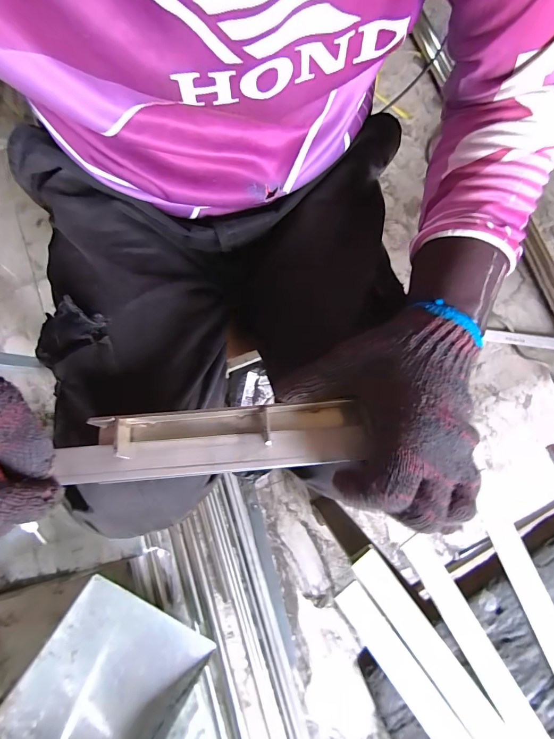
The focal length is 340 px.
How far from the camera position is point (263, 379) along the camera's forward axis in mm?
735

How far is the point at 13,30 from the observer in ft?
0.595

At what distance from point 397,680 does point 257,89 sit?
471 millimetres

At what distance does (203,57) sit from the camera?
194 millimetres

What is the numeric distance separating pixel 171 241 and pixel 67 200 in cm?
9.2

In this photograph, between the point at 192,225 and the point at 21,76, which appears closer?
the point at 21,76

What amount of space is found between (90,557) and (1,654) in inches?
9.16

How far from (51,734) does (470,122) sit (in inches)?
39.66

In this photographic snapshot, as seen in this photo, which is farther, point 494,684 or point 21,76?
point 494,684

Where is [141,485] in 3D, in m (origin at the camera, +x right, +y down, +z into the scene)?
(-0.099, 0.084, 0.247)

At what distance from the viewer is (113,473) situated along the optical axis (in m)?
0.233

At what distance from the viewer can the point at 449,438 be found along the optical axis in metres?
0.202

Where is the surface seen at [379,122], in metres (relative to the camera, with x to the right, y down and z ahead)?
(0.108, -0.260, 0.357)

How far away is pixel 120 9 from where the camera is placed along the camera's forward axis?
0.556ft

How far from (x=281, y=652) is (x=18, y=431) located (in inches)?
26.76

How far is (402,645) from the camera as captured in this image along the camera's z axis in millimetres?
302

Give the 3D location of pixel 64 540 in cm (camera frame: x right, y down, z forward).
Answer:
(-41.0, 33.0, 65.5)

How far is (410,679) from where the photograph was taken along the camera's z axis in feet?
0.973

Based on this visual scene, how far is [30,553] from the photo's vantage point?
659 mm

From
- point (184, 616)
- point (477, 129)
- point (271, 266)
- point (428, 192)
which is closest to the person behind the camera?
point (477, 129)

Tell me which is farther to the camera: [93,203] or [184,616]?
[184,616]

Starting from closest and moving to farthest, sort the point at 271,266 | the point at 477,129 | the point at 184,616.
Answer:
the point at 477,129 < the point at 271,266 < the point at 184,616

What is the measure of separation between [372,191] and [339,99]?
0.387 feet
